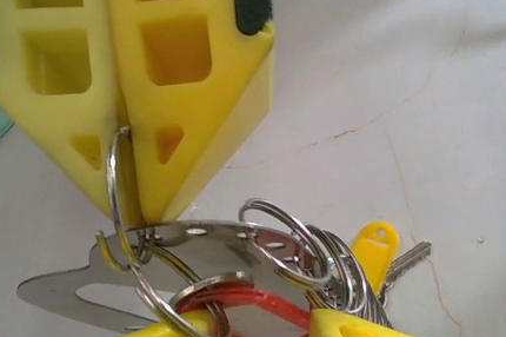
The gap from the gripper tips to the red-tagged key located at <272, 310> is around 10 millimetres.
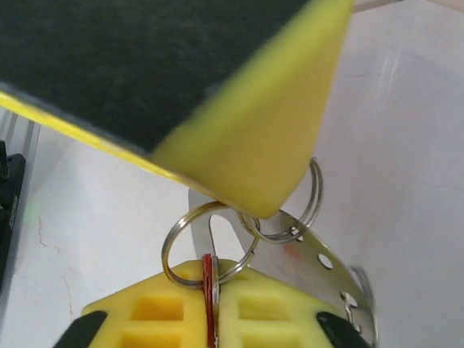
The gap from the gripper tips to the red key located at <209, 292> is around 24 millimetres.
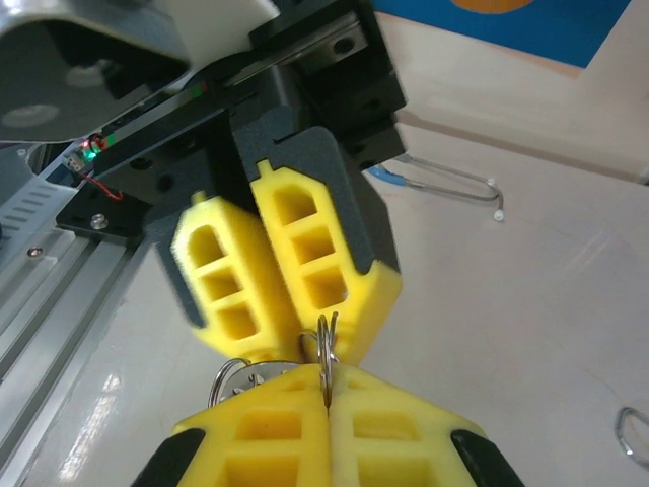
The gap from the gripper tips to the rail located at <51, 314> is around 265 millimetres.
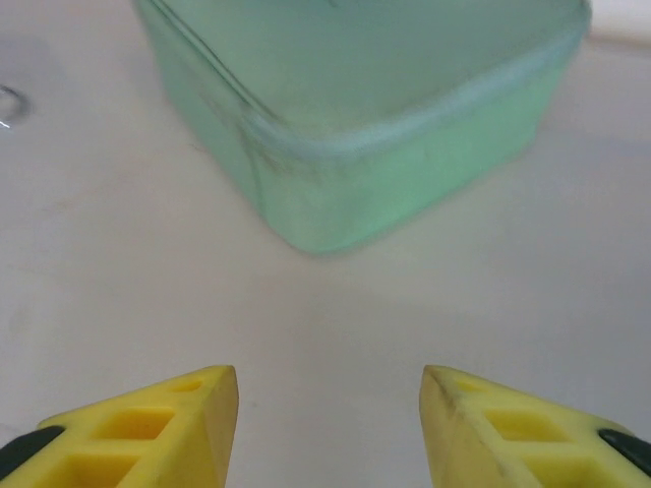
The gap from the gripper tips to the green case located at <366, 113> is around 130 millimetres.
